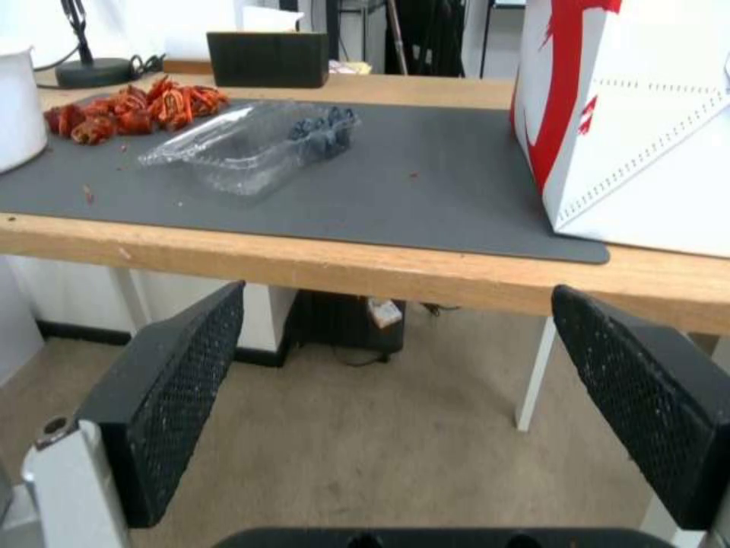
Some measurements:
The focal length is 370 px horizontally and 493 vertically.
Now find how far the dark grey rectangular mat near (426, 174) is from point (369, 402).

34.1 in or so.

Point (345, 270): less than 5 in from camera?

No.

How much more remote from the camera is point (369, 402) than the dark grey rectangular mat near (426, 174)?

30.2 in.

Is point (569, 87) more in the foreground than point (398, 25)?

Yes.

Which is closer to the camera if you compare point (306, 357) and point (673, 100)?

That would be point (673, 100).

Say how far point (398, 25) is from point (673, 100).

Just about 102.7 in.

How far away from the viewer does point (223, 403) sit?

The depth is 46.6 in.

